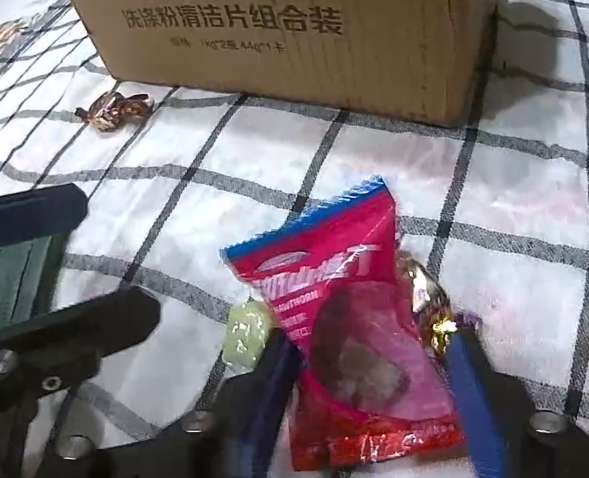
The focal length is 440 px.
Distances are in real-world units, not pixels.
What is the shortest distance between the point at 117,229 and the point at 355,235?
0.127 m

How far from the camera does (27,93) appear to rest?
32.0cm

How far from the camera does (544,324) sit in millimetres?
127

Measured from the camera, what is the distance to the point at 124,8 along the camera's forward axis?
202 mm

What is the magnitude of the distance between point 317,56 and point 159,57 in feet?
0.347

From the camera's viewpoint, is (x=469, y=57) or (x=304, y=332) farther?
(x=469, y=57)

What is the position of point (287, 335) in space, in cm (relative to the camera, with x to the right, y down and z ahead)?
(-0.2, 2.6, 11.5)

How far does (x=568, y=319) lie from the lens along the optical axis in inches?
4.92

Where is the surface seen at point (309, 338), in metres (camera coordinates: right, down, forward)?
(0.003, 0.026, 0.114)

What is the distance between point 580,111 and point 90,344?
21.9 cm

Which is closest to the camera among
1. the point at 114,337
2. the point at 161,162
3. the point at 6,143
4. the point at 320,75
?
the point at 114,337

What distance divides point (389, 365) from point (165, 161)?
0.513 ft

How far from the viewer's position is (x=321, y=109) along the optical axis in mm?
208

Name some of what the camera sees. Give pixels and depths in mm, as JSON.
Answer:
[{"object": "red snack packet", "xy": [358, 336], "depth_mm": 114}]

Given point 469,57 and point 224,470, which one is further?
point 469,57

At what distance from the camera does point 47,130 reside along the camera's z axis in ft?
0.888

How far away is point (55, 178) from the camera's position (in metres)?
0.236

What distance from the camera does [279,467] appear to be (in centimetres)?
12.5
